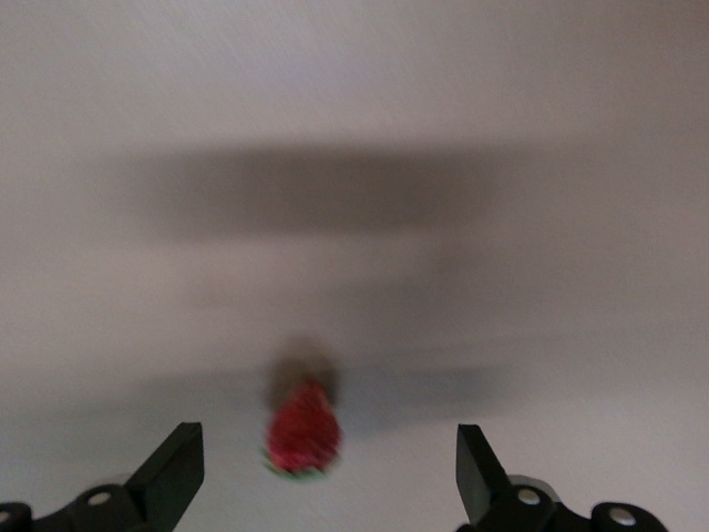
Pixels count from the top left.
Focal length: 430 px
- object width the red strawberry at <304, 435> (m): 0.03
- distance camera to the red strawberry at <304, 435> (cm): 17
